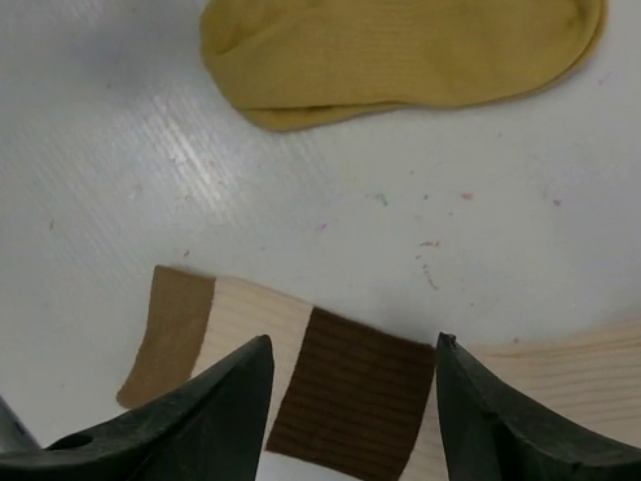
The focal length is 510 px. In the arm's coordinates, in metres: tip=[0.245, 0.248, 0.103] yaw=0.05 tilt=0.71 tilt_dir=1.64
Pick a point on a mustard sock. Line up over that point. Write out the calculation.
Mustard sock: pixel (399, 35)
Spot straight below the gripper: (365, 290)
Gap right in the image ≈ 0.015 m
Gap up in the image ≈ 0.109 m
Image right, in the arm's axes = (cos(yaw), sin(yaw)) = (cos(0.05), sin(0.05)) = (0.999, 0.050)
Image up, in the arm's axes = (-sin(yaw), cos(yaw)) = (-0.050, 0.999)
Move = gap right × image right + gap up × image up = 0.015 × (0.999, 0.050) + 0.109 × (-0.050, 0.999) = (0.010, 0.110) m
Target = tip + move = (0.245, 0.248) + (0.010, 0.110) = (0.255, 0.358) m
Distance to move = √(0.010² + 0.110²) = 0.110 m
Lined up before moving (within 0.02 m)? 0.110 ≥ 0.02, so no
